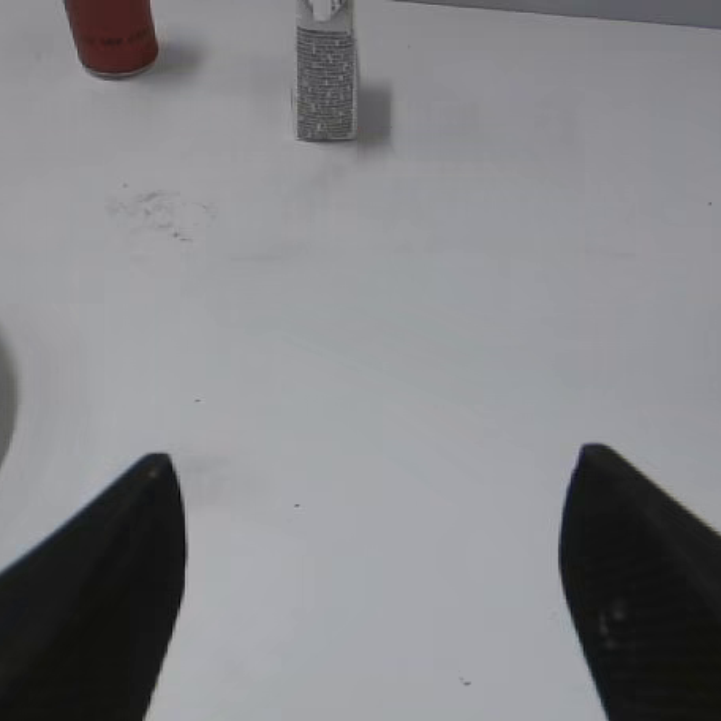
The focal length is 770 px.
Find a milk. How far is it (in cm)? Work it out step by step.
Pixel: (328, 73)
Edges: (296, 71), (358, 71)
Span in the image = 358 - 296 = 62 px
True span ≈ 3.8 cm
Distance from the camera = focal length × true span / span in the image = 770 × 3.8 / 62 = 47.2 cm
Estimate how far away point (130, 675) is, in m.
0.10
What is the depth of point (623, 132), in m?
0.53
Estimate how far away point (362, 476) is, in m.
0.35
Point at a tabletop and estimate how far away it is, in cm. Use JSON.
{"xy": [509, 317], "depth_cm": 41.5}
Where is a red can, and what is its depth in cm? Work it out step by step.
Pixel: (113, 33)
Edges: (73, 39), (155, 39)
Span in the image = 155 - 73 = 82 px
True span ≈ 5.4 cm
Distance from the camera = focal length × true span / span in the image = 770 × 5.4 / 82 = 50.7 cm
